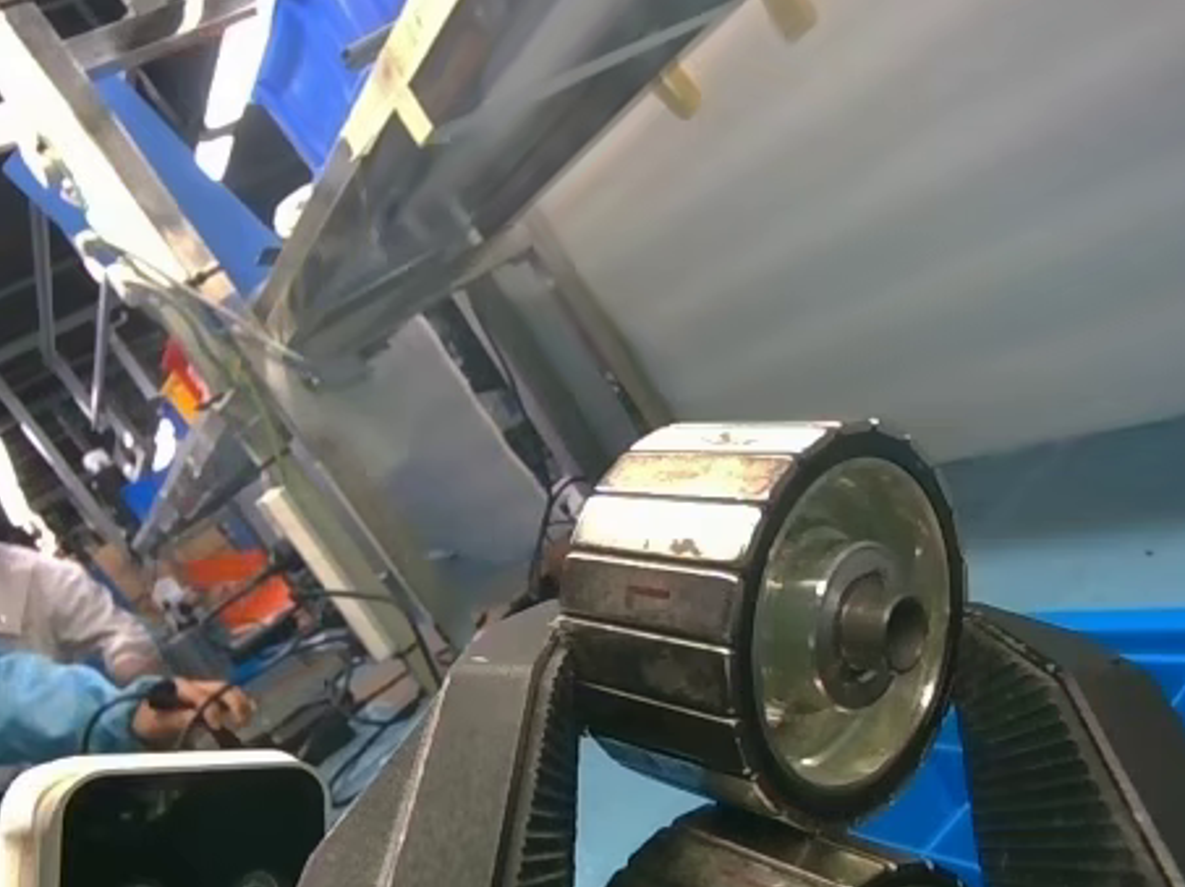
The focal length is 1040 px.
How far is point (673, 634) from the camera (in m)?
0.086
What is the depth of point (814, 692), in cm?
9.1
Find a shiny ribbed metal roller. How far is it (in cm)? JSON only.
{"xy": [759, 584], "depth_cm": 8.4}
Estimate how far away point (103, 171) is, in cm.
93.7
